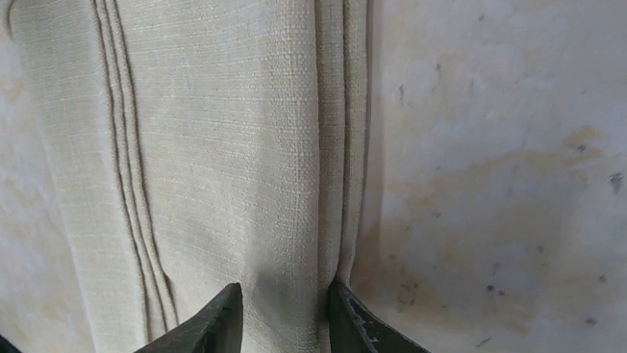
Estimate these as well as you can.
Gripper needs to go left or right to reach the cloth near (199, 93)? Left
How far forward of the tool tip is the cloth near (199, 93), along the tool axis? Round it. 6 cm
